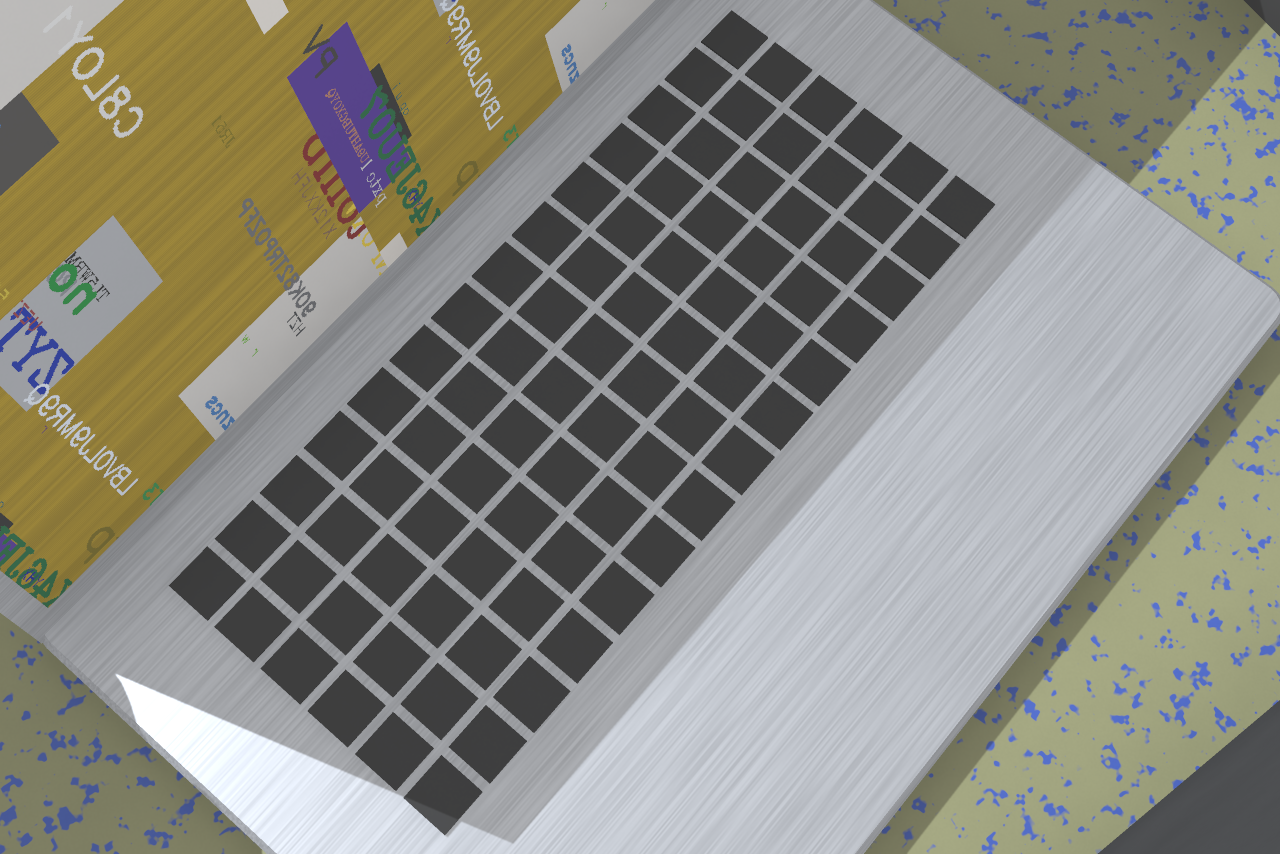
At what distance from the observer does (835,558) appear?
1.644ft

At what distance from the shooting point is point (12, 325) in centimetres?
41.3

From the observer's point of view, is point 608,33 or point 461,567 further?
point 608,33

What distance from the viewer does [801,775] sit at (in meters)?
0.480

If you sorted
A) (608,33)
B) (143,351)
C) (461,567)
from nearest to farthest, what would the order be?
(143,351) < (461,567) < (608,33)

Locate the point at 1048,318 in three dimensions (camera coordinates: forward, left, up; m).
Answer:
(0.528, -0.130, 0.034)

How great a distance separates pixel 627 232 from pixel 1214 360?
190 mm

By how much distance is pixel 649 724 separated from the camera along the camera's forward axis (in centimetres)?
48.4

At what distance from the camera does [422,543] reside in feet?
1.638

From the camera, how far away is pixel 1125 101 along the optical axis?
0.568 meters

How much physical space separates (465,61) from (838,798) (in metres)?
0.242

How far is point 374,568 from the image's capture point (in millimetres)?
496

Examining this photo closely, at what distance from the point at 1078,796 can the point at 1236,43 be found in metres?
0.268

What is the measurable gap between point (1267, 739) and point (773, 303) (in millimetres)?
194

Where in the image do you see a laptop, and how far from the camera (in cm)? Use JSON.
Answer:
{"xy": [564, 405], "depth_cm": 51.5}

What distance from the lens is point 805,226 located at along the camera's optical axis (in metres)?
0.536

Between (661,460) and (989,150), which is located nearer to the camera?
(661,460)

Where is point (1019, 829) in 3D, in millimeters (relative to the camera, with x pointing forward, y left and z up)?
(488, -111, -118)
